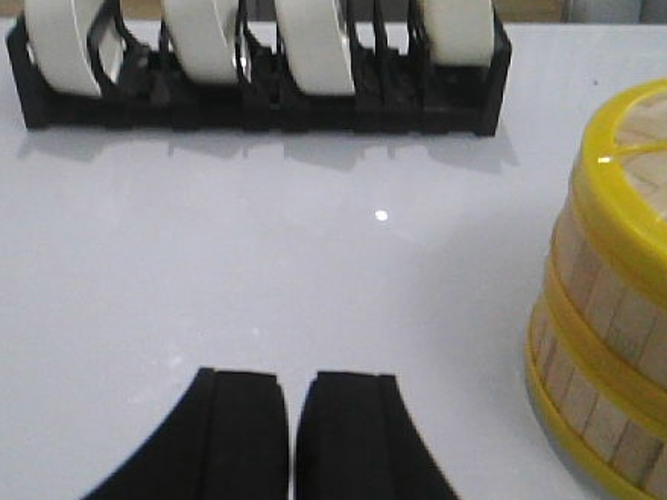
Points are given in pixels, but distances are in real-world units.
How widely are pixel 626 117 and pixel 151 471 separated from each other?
355mm

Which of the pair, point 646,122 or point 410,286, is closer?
point 646,122

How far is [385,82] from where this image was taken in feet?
2.157

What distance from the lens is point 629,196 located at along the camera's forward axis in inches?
13.17

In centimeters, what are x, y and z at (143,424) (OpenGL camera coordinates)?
(-10.3, -9.5, -39.9)

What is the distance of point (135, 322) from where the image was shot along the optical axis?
1.501 feet

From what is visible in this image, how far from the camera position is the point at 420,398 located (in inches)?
16.61

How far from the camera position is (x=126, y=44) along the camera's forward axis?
68.1 cm

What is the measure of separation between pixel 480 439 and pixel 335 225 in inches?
7.85

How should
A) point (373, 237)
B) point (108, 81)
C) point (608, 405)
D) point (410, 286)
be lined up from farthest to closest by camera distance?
point (108, 81), point (373, 237), point (410, 286), point (608, 405)

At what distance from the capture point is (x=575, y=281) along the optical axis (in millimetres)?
367

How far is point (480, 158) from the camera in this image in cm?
61.8

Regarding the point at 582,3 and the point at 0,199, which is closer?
the point at 0,199

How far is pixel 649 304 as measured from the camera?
1.053 ft

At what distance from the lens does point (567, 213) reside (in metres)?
0.385

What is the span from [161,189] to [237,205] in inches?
2.47

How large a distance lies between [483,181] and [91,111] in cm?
32.9

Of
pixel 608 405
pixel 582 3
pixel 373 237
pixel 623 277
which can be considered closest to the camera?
pixel 623 277

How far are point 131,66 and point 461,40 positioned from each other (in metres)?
0.288

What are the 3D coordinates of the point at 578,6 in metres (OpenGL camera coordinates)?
(0.281, 0.280, -0.885)

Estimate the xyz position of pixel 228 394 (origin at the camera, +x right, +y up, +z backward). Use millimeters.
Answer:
(-15, -21, -106)

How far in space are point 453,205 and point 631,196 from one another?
9.30 inches

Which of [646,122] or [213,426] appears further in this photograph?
[646,122]
